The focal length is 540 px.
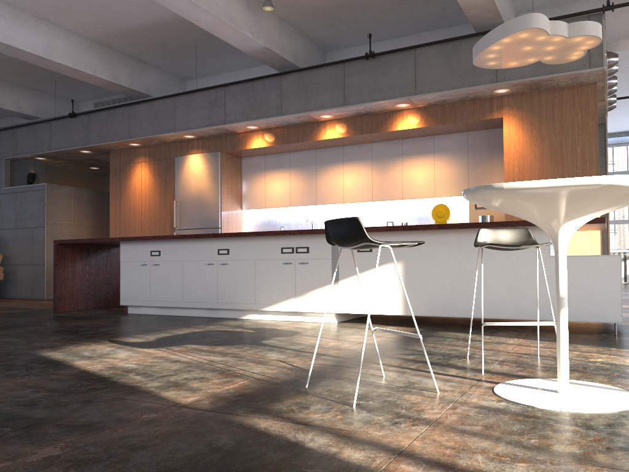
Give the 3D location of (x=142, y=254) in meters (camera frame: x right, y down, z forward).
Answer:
(-2.42, 0.08, 6.74)

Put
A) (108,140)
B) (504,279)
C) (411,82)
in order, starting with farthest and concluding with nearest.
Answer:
(108,140), (411,82), (504,279)

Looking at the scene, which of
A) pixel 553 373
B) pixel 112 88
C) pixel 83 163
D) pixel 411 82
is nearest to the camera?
pixel 553 373

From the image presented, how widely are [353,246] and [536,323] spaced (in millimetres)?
1240

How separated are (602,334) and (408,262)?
1766 mm

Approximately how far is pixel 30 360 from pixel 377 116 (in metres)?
5.48

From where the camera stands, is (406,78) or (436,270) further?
(406,78)

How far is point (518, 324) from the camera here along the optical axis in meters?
3.06

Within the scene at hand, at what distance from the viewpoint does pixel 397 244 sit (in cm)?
261

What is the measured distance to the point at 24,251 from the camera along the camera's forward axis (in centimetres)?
1030

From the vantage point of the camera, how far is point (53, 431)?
203 cm

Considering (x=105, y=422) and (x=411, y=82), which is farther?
(x=411, y=82)

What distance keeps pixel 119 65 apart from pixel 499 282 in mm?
6950

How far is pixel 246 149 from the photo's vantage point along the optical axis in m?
8.69

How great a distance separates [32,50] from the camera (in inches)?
287

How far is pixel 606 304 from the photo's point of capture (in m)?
4.43

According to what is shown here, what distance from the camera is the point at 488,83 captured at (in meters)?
6.49

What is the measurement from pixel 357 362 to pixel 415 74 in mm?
4660

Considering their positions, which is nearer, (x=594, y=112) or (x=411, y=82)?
(x=594, y=112)

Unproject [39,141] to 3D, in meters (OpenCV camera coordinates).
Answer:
(-5.59, -2.00, 10.18)

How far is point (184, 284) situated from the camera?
642 centimetres

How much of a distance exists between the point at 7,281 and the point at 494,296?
9.62 m

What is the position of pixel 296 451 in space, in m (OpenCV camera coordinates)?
(-0.13, 0.67, 1.79)
